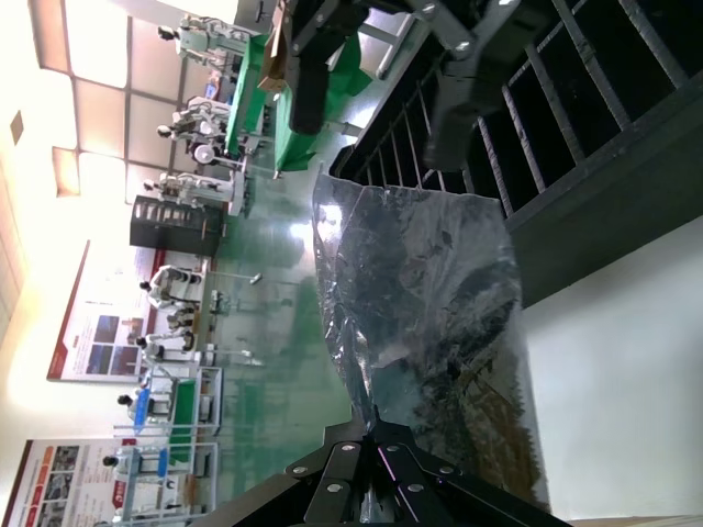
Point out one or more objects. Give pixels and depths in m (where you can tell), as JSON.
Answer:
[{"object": "container", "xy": [581, 121], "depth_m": 0.355}, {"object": "bag", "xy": [424, 296]}]

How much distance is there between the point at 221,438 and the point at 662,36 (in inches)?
274.65

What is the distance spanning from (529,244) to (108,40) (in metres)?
7.421

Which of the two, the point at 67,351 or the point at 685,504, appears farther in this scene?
the point at 67,351

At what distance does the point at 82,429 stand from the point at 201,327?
4.051m

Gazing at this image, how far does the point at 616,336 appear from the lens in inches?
16.45

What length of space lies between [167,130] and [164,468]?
15.801ft

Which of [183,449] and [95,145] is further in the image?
[95,145]

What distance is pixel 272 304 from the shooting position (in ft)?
15.558

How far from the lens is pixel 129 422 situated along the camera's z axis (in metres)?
7.247

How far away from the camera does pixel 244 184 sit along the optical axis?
6907 mm

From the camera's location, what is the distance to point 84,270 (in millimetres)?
8025

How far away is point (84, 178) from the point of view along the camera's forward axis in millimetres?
8246

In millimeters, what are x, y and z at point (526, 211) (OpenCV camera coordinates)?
(144, -41, 348)

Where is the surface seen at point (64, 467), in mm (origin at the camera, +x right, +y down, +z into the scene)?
(-4450, 3222, 6669)

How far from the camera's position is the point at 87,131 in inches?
290.22

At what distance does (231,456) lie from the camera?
18.305ft

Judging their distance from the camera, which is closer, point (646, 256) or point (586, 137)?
point (586, 137)
